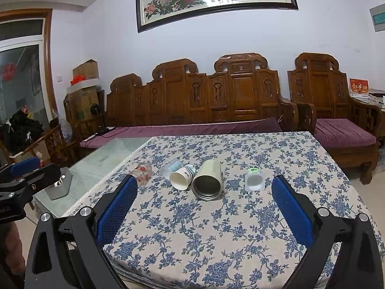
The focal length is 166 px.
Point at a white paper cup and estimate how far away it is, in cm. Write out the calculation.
Position in the image: (181, 177)
Endpoints: (179, 168), (188, 186)
Size in pixels = sqrt((188 - 179)^2 + (186 - 168)^2) = 20 px
Actual size ≈ 6.7 cm
Distance = focal length * actual size / size in pixels = 166 * 6.7 / 20 = 55.6 cm
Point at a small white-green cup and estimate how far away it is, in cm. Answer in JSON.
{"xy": [254, 179], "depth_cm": 47.0}
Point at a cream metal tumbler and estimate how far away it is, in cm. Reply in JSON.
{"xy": [208, 181], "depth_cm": 49.1}
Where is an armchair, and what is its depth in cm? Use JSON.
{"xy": [340, 121], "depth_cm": 112.6}
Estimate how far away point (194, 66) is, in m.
1.617
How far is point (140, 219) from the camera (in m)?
0.407
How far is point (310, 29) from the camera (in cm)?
119.2
